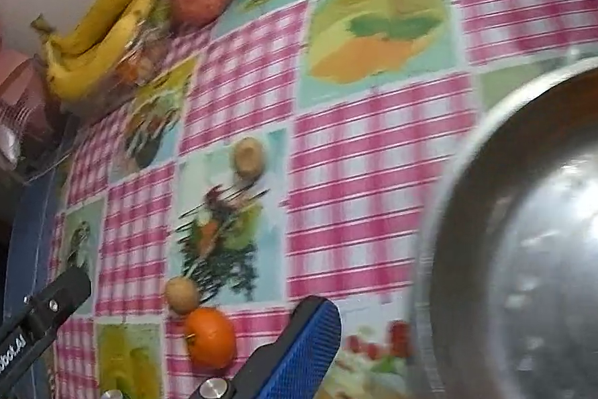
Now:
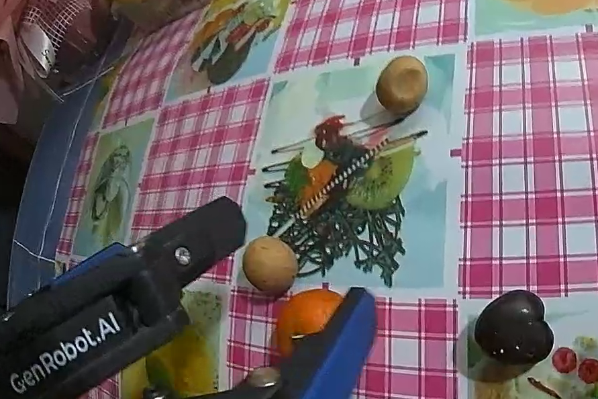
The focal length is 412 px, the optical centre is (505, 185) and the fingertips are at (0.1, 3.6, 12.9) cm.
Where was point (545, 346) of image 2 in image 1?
[335, 335]
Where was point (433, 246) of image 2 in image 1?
[273, 271]
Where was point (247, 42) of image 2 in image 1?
[160, 132]
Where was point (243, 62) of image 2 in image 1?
[158, 148]
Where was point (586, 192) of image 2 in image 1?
[366, 220]
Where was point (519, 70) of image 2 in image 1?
[325, 134]
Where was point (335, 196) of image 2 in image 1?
[218, 243]
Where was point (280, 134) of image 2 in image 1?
[185, 203]
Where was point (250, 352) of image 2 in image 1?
[179, 361]
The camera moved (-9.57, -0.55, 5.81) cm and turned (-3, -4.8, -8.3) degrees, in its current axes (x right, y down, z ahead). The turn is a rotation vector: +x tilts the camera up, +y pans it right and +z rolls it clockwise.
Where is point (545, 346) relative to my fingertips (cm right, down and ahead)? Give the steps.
In image 1: (335, 335)
Lens distortion: too large to triangulate
Estimated depth ≈ 13.6 cm
Right of the camera ≈ 1.4 cm
Down from the camera ≈ 5.6 cm
From the fingertips = (right, down, depth) − fingertips = (1.4, 5.6, 13.6) − (0.1, 3.6, 12.9) = (1.3, 2.0, 0.7) cm
Would the fingertips close on that exact spot? no
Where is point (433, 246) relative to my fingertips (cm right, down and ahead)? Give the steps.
In image 1: (273, 271)
Lens distortion: too large to triangulate
Estimated depth ≈ 17.1 cm
Right of the camera = (x − centre x) × depth / focal length = (433 − 505) × 17.1 / 412 = -3.0 cm
Down from the camera = (y − centre y) × depth / focal length = (246 − 185) × 17.1 / 412 = 2.5 cm
From the fingertips = (right, down, depth) − fingertips = (-3.0, 2.5, 17.1) − (0.1, 3.6, 12.9) = (-3.1, -1.1, 4.2) cm
Would the fingertips close on that exact spot? no
